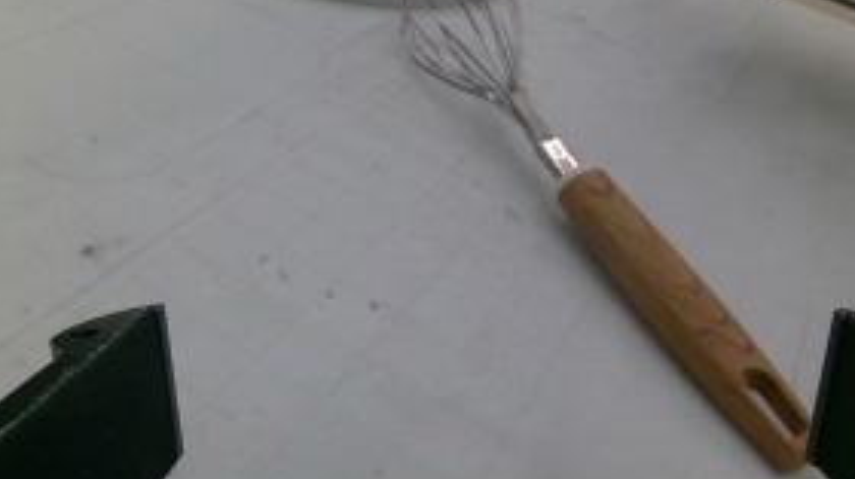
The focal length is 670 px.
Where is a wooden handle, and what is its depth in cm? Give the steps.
Position in the image: (676, 303)
Opposite edges: (572, 178), (805, 457)
Size in the image = √((805 − 572)² + (457 − 178)²) = 363 px
Real size ≈ 12.2 cm
Depth = focal length × real size ÷ size in the image = 670 × 12.2 ÷ 363 = 22.5 cm
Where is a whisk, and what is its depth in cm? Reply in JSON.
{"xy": [462, 28], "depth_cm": 36.9}
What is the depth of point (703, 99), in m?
0.370
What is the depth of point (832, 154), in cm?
35.5
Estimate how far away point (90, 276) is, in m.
0.198
